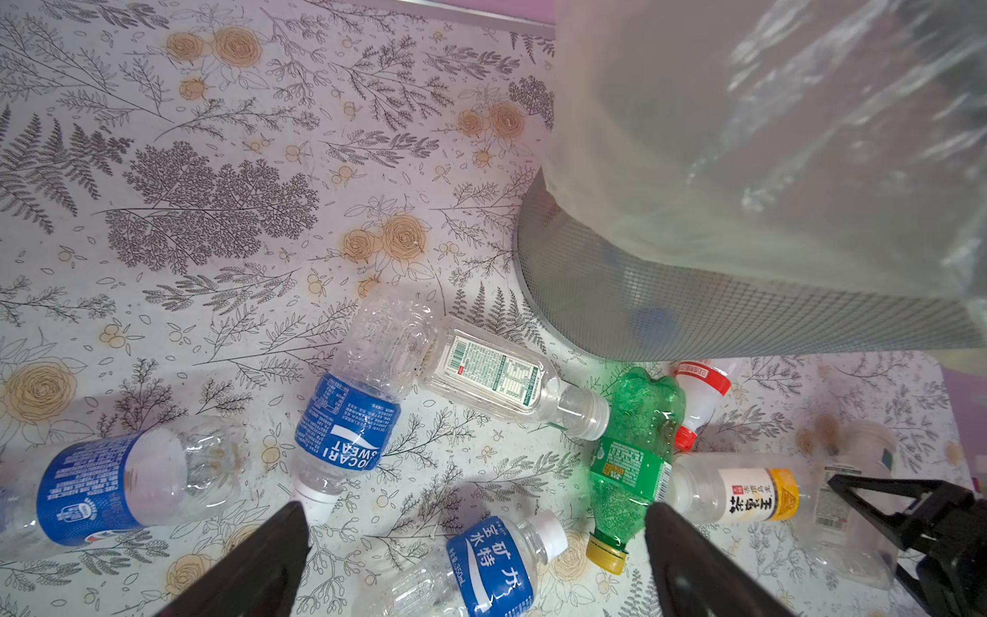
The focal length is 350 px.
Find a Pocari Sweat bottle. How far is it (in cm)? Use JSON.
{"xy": [351, 416], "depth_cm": 23.1}
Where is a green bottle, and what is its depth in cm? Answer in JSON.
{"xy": [632, 461], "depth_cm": 28.6}
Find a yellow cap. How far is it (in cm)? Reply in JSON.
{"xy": [604, 556], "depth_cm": 28.3}
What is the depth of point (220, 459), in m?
0.262
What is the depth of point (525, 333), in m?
0.341
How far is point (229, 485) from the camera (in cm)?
26.1
